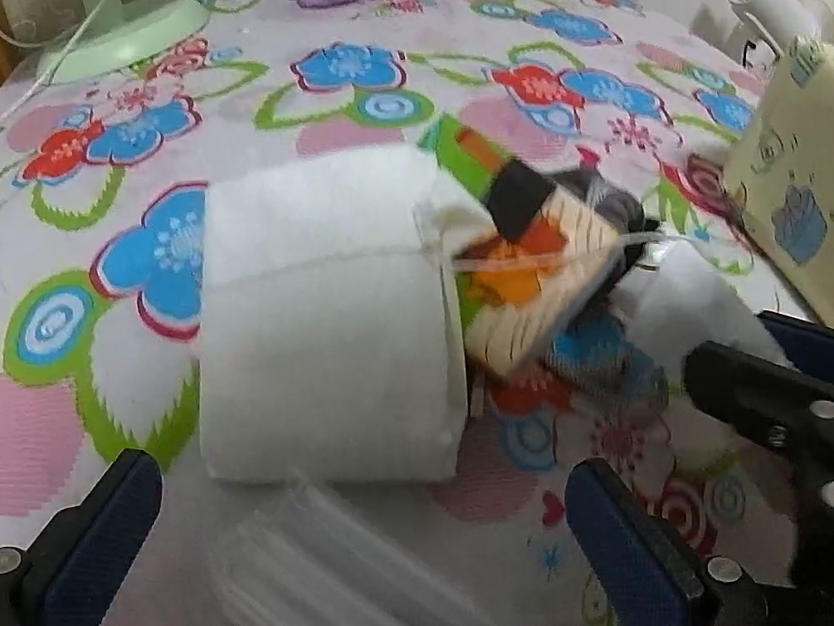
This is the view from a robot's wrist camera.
For a two-finger grasp, how wide is the white cloth at (329,339) (millimetres)? Reply in plain English.
I'd put it at 68 mm.
